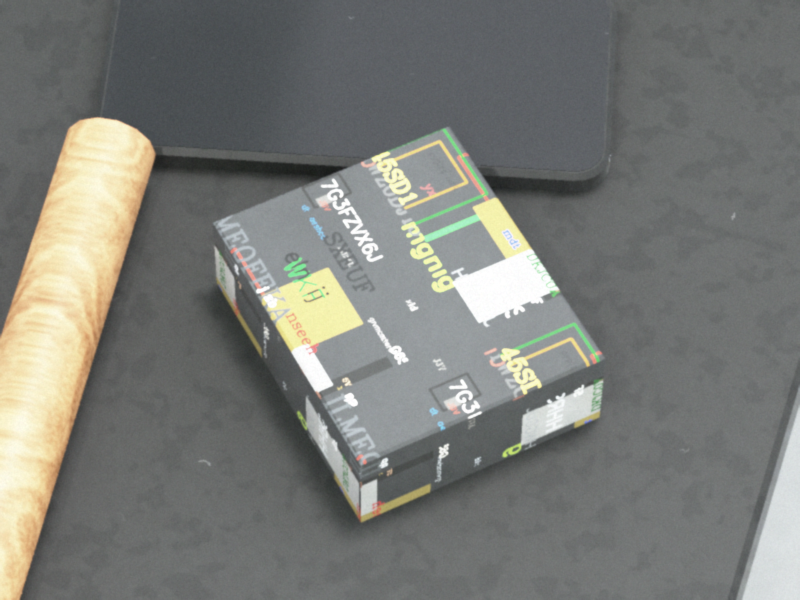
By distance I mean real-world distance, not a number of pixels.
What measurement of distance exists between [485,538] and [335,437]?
0.05m

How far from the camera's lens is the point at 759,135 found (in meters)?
0.93

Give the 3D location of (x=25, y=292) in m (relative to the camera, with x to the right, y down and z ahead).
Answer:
(-0.097, -0.002, 0.870)

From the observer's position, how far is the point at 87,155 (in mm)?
893

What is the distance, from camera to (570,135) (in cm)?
92.0

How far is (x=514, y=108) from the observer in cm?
92.5

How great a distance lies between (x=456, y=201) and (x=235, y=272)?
6.1 centimetres

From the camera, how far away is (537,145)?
918 mm

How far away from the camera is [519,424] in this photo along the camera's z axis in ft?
2.81

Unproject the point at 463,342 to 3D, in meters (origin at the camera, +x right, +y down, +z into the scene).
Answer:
(0.016, 0.011, 0.855)

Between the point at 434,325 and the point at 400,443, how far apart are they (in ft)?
0.12

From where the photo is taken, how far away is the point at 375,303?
862 millimetres

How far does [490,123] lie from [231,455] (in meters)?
0.12

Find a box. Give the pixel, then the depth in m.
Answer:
(407,322), 0.859 m

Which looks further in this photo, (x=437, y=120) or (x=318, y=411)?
(x=437, y=120)

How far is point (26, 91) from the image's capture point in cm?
93.8

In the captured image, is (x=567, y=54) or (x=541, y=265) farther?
(x=567, y=54)
